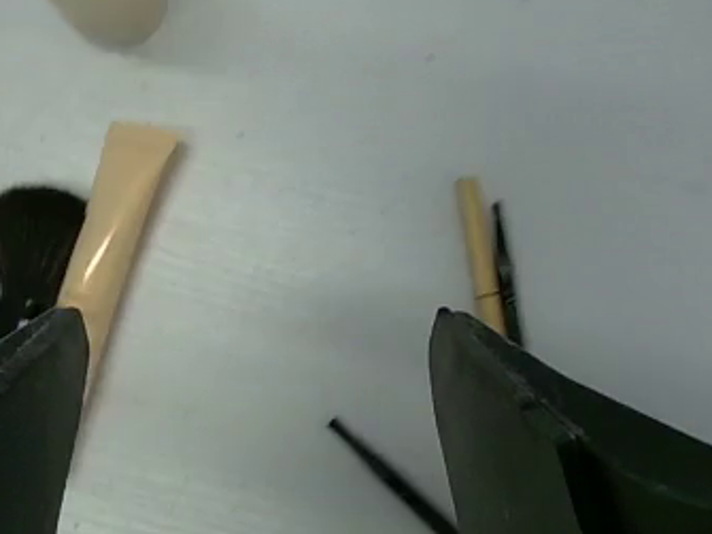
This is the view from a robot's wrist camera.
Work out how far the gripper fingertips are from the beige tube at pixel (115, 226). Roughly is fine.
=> ~133 mm
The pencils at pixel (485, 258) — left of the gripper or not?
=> no
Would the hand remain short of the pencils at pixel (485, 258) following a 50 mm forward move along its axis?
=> yes
